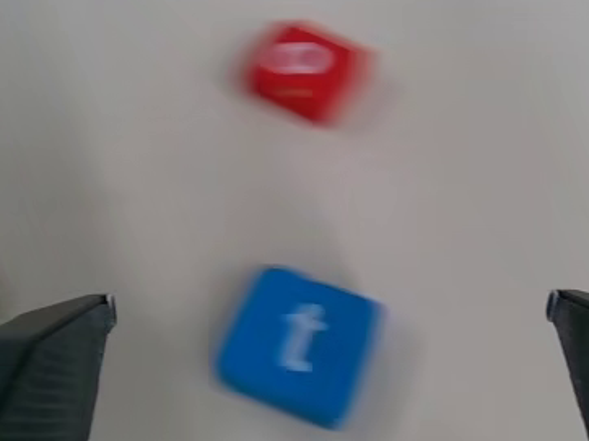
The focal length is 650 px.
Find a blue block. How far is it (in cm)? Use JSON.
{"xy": [296, 350], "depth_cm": 14.1}
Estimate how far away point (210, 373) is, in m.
0.145
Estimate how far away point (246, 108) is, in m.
0.192
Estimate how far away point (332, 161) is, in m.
0.183
